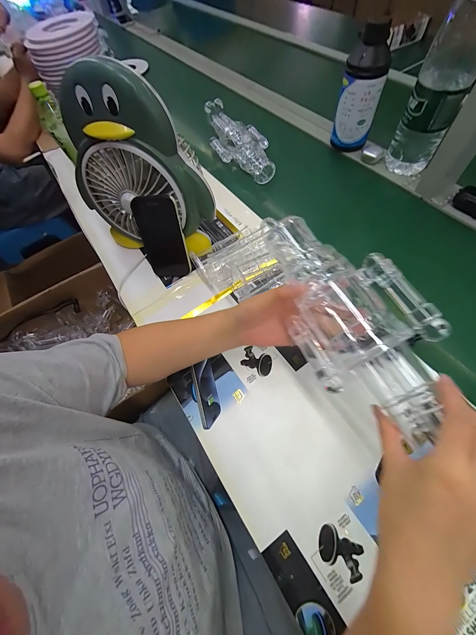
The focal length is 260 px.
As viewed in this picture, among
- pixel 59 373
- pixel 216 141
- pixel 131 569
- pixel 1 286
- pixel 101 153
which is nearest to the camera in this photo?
pixel 131 569

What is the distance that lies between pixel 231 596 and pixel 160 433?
251 millimetres

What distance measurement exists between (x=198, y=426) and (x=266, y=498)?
12.8 cm

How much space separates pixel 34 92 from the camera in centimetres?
53.4

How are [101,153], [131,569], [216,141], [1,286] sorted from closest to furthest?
[131,569], [101,153], [216,141], [1,286]

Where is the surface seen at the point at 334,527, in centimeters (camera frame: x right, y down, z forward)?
(11.6, 25.3, 32.1)

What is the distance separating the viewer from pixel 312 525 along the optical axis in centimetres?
32.3

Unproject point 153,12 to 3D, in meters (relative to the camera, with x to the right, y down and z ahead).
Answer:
(-0.583, -2.094, 1.696)

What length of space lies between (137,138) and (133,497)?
17.76 inches

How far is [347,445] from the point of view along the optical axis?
0.349 metres

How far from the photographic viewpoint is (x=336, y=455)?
0.348 meters

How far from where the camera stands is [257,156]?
0.614 metres

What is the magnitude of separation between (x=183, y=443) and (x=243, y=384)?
21.0 cm

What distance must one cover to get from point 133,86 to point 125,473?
1.476 ft

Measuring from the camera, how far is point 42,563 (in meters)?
0.193

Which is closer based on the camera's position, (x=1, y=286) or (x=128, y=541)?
(x=128, y=541)

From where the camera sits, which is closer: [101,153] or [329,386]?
[329,386]

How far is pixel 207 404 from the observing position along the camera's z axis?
39.7 cm

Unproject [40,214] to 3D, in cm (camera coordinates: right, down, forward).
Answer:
(-83.1, -43.7, 106.1)

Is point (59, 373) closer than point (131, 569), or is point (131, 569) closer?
point (131, 569)

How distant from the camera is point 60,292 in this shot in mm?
726

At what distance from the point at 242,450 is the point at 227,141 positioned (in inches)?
27.64

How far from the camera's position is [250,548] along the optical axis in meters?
0.443
